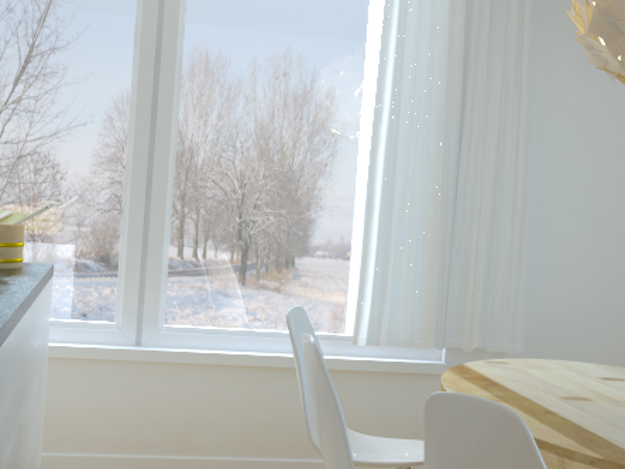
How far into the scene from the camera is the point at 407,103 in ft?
18.1

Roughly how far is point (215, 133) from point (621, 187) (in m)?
1.90

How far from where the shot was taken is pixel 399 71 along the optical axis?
18.3 ft

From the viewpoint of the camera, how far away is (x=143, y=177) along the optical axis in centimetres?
551

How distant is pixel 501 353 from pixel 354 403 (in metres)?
0.72

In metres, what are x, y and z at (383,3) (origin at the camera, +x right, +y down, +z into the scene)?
(0.32, -1.04, 5.67)

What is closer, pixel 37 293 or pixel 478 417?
pixel 478 417

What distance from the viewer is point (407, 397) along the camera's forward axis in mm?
5662

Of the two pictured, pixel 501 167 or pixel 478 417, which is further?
pixel 501 167

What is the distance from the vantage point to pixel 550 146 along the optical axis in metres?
5.72

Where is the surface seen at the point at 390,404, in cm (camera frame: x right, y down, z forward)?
(35, 77, 565)

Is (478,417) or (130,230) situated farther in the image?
(130,230)

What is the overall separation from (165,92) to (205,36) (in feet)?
1.00

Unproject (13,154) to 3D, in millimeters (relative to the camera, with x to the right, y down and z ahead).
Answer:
(-1253, -335, 5461)

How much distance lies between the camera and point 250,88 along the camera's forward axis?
560 centimetres

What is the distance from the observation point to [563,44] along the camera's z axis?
5.70 metres

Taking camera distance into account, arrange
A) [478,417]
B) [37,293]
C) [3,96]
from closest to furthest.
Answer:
[478,417], [37,293], [3,96]

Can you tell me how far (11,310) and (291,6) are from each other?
310 centimetres

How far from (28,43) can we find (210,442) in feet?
6.15

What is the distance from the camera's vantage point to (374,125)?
5.57 m

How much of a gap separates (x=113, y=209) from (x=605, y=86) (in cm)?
231

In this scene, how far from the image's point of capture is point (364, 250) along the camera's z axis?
18.3 feet

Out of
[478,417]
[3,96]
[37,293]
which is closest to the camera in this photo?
[478,417]
